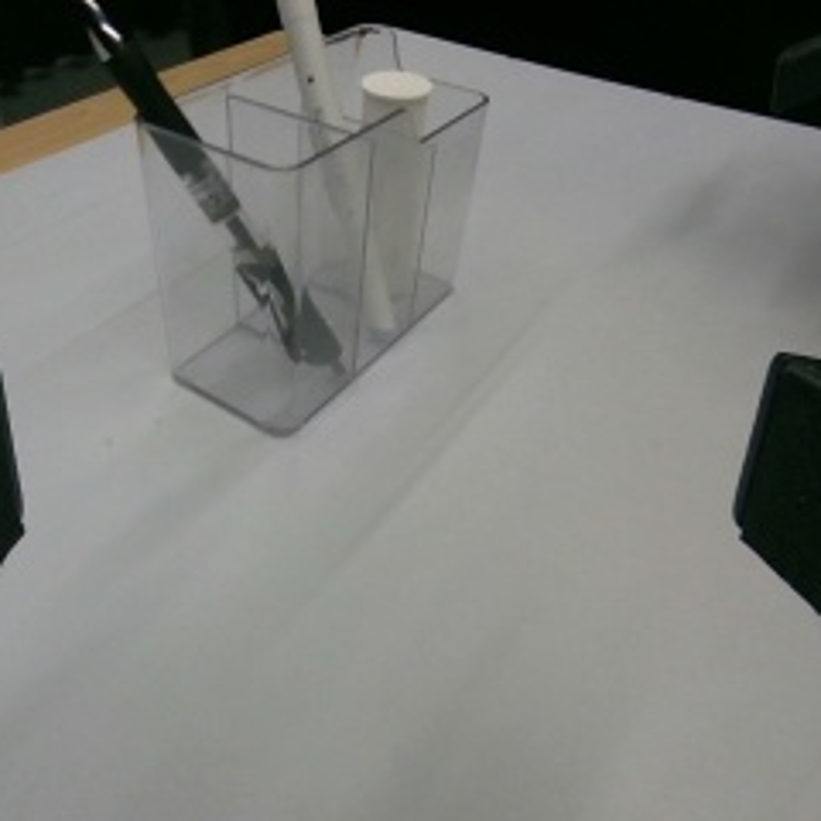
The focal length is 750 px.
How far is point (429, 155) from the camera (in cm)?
25.8
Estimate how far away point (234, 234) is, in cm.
22.4
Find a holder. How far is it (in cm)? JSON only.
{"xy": [302, 278], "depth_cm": 22.9}
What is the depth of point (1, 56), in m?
2.238
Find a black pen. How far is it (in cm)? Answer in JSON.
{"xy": [309, 340], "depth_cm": 24.9}
